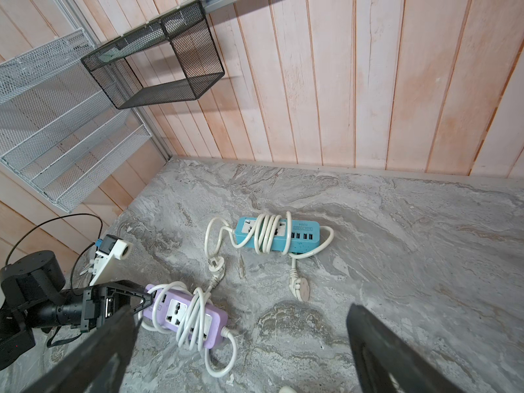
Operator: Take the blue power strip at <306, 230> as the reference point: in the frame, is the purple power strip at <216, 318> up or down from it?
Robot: down
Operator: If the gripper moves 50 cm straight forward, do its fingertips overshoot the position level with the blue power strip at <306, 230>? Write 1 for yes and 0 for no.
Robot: 1
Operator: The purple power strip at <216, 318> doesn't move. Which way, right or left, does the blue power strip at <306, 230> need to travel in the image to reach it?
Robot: left
